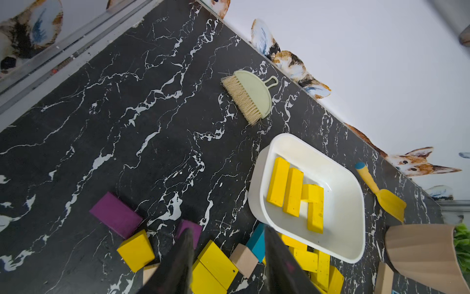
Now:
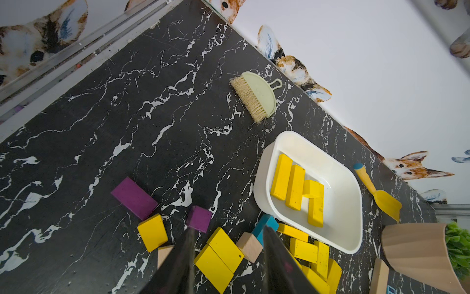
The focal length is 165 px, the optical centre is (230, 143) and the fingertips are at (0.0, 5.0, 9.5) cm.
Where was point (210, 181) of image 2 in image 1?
[200, 191]
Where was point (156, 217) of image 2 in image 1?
[141, 234]
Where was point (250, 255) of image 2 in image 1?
[245, 269]
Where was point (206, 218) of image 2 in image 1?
[196, 232]
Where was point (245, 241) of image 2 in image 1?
[239, 254]
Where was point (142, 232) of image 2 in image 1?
[125, 252]
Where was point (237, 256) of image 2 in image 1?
[230, 271]
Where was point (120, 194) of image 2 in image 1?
[100, 211]
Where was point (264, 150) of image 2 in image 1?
[260, 154]
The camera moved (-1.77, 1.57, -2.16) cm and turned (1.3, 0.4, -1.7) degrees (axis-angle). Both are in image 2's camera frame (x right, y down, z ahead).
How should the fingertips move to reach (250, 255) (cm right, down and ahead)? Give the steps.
In image 1: (245, 269)
Lens distortion: small
With the camera's turn undone = (245, 269) rotated by (-1.3, -0.4, 1.7) degrees = (240, 275)
Shift in y = 275 - 255 = 20 px
Pixels from centre = 275 - 143 = 132 px
Depth = (focal length · move down - pixels from centre · move ahead) / shift = (165 · 1.57 - 132 · (-2.16)) / 20 = (259.05 - (-285.12)) / 20 = 544.17 / 20 = 27.2 cm
Right of the camera ≈ 3.4 cm
Down from the camera ≈ 17.3 cm
From the fingertips = (right, down, depth) - fingertips = (3.4, 17.3, 27.2) - (0.0, 5.0, 9.5) = (3.4, 12.3, 17.7) cm
Between the fingers? no
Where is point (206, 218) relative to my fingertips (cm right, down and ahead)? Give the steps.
In image 1: (196, 232)
Lens distortion: small
With the camera's turn undone = (196, 232) rotated by (-1.3, -0.4, 1.7) degrees = (192, 236)
Shift in y = 236 - 218 = 18 px
Pixels from centre = 236 - 143 = 93 px
Depth = (focal length · move down - pixels from centre · move ahead) / shift = (165 · 1.57 - 93 · (-2.16)) / 18 = (259.05 - (-200.88)) / 18 = 459.93 / 18 = 25.6 cm
Right of the camera ≈ -3.6 cm
Down from the camera ≈ 10.9 cm
From the fingertips = (right, down, depth) - fingertips = (-3.6, 10.9, 25.6) - (0.0, 5.0, 9.5) = (-3.6, 5.9, 16.1) cm
Between the fingers? no
